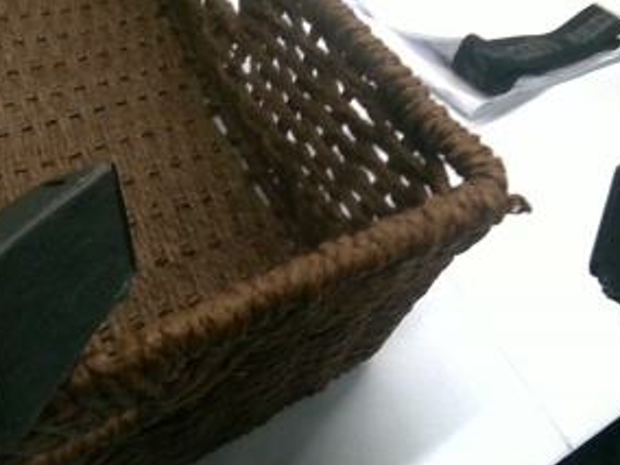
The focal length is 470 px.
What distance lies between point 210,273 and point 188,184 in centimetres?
5.2

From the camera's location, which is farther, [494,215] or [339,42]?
[339,42]

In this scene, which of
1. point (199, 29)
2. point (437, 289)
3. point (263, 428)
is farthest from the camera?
point (199, 29)

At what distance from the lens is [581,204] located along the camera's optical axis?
0.269 m

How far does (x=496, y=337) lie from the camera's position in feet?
0.704

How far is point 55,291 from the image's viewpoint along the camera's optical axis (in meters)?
0.071

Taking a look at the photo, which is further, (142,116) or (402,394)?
(142,116)

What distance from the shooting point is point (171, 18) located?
306 mm

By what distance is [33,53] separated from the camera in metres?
0.275

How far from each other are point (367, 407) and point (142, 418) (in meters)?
0.101

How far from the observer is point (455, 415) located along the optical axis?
0.631 ft

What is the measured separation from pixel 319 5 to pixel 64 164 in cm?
15.6

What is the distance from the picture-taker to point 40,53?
0.276m

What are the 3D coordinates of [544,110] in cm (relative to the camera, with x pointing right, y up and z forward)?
(15.9, 8.3, 31.1)

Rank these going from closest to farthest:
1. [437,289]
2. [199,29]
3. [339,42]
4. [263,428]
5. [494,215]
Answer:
[494,215]
[339,42]
[263,428]
[437,289]
[199,29]

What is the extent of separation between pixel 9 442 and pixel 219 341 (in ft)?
0.104

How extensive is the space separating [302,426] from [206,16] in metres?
0.197

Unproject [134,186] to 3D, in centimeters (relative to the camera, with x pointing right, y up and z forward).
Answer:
(-8.6, 2.3, 23.4)

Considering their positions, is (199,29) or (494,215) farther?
(199,29)

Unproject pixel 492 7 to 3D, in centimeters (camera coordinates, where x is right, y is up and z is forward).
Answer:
(14.4, 17.8, 36.3)

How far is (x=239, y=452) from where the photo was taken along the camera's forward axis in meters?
0.175

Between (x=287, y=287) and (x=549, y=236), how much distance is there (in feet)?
0.699

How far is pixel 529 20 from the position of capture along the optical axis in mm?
359
